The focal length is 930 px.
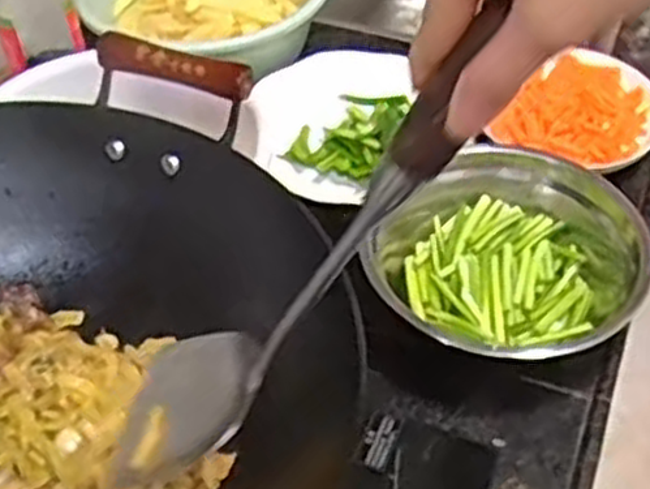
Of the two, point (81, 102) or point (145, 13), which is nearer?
point (81, 102)

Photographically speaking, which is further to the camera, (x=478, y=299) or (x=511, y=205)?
(x=511, y=205)

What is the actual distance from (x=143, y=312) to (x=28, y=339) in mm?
76

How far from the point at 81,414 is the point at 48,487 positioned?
0.049 metres

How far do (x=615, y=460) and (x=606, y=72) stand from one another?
0.780 metres

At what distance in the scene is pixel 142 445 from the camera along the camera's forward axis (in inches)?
20.10

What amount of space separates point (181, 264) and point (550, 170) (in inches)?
12.15

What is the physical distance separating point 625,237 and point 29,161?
458 mm

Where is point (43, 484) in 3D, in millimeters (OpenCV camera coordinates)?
(-166, 142, 555)

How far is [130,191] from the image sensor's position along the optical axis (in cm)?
64.1

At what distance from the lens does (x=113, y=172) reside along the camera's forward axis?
0.642 m

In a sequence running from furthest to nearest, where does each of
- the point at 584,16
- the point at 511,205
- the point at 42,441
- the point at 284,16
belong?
the point at 284,16 > the point at 511,205 > the point at 42,441 > the point at 584,16

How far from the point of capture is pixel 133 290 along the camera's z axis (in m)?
0.631

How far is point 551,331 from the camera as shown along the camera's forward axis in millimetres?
703

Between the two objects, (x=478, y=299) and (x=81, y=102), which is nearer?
(x=81, y=102)

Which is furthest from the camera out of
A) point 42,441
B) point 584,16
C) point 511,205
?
point 511,205

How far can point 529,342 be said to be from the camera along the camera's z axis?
690 millimetres

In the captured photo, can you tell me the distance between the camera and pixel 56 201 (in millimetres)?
645

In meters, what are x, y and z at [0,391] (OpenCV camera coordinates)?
(-0.206, 0.093, 0.595)

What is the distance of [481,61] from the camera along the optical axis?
0.312 metres

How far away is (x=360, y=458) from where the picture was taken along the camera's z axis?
63.7 cm

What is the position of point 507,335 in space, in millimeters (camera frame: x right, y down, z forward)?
(137, 68, 694)

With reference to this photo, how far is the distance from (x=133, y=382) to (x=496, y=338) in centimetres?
26.8
